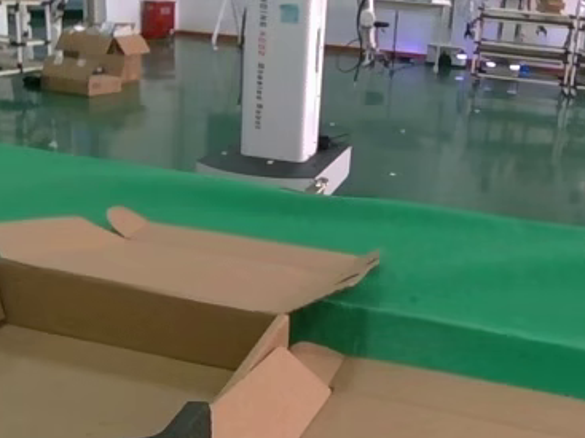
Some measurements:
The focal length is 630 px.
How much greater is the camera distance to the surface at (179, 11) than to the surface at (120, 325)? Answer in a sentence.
The surface at (179, 11) is farther by 6.65 metres.
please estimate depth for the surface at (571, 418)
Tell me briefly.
Looks like 0.42 metres.
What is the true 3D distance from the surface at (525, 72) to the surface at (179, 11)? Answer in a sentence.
They're about 3.92 metres apart.
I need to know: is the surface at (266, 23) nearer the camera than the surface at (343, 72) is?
Yes.
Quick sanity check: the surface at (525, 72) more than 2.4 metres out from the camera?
Yes.
